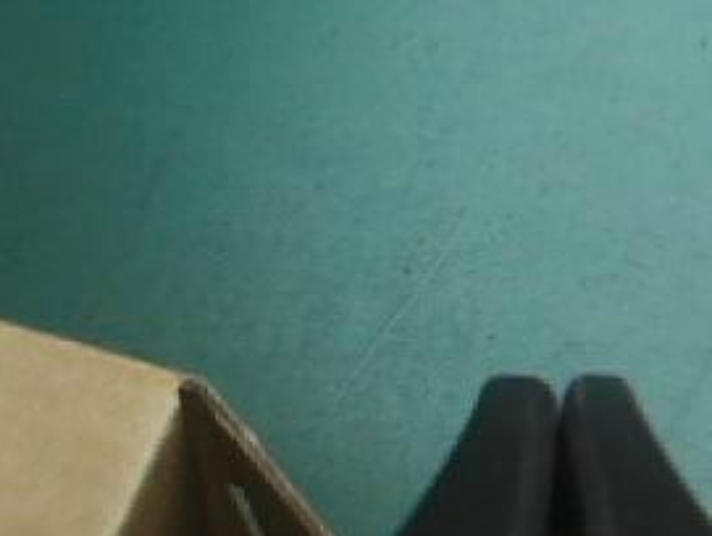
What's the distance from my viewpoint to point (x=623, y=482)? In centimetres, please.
Along the camera's viewing axis, point (x=623, y=482) is 9.7 centimetres out.
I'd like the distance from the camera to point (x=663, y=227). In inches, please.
The range from the camera to point (x=663, y=227) is 15.2 inches.
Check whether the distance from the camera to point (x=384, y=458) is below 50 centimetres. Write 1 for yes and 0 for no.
1
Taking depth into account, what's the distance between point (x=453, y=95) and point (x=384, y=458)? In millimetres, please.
The estimated distance from point (x=384, y=458) to point (x=453, y=95) is 112 millimetres.
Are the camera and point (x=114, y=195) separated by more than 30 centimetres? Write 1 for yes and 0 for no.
1
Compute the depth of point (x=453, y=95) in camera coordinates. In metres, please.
From the viewpoint of this photo, point (x=453, y=95) is 0.404 metres away.
